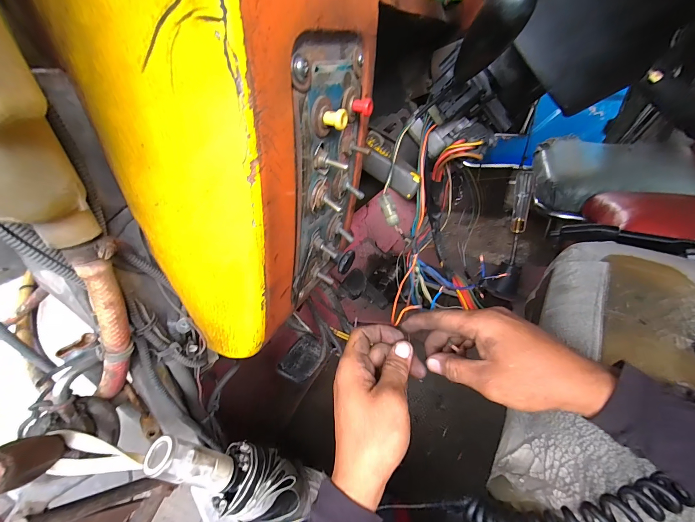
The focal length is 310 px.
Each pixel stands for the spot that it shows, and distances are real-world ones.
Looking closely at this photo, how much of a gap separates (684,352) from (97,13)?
56.6cm

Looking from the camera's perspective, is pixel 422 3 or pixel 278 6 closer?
pixel 278 6

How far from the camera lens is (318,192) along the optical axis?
0.242 metres

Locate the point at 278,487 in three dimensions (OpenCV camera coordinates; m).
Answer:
(-0.075, 0.246, 0.336)

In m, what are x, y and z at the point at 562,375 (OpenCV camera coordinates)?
(0.158, 0.084, 0.228)

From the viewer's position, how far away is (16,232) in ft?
0.671

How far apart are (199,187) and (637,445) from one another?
337 millimetres

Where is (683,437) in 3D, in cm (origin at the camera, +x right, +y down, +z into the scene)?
(21.3, 11.2, 19.6)

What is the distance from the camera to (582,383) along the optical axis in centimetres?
22.3

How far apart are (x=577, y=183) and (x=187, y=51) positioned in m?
0.995

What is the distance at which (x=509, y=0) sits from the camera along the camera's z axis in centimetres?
16.7

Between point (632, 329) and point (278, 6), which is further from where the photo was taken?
point (632, 329)

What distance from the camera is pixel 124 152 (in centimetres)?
21.1

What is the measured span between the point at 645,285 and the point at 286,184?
507 mm

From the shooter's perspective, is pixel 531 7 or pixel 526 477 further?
pixel 526 477

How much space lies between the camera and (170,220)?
0.230 m

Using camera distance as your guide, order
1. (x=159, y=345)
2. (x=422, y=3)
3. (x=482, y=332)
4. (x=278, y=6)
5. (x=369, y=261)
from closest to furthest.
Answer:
(x=278, y=6) < (x=482, y=332) < (x=159, y=345) < (x=422, y=3) < (x=369, y=261)

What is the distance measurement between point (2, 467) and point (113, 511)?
0.762 ft

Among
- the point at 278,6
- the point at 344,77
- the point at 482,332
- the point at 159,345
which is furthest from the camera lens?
the point at 159,345

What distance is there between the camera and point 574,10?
0.706 ft

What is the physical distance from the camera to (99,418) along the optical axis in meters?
0.266

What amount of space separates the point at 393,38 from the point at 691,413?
520mm

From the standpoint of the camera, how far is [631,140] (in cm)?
124.8
